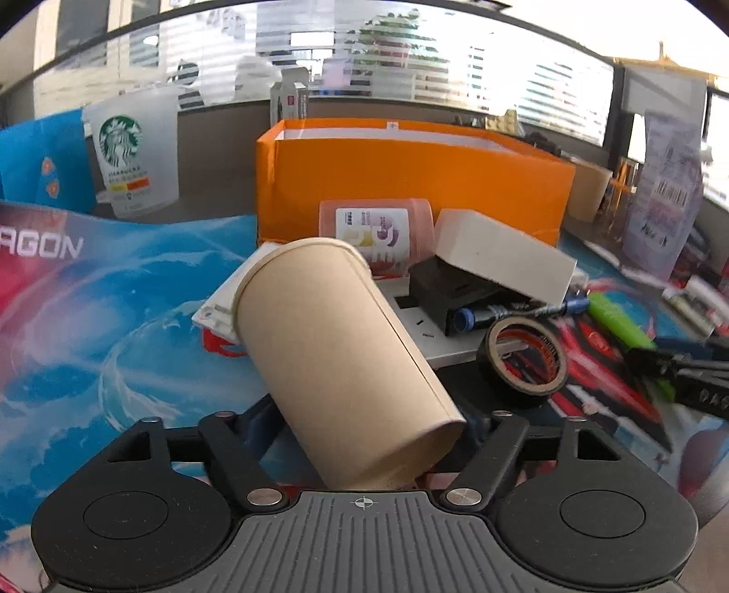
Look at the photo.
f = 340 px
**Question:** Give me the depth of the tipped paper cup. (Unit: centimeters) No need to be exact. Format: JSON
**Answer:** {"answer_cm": 11}

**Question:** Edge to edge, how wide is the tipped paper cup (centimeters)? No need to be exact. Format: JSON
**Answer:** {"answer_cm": 5}

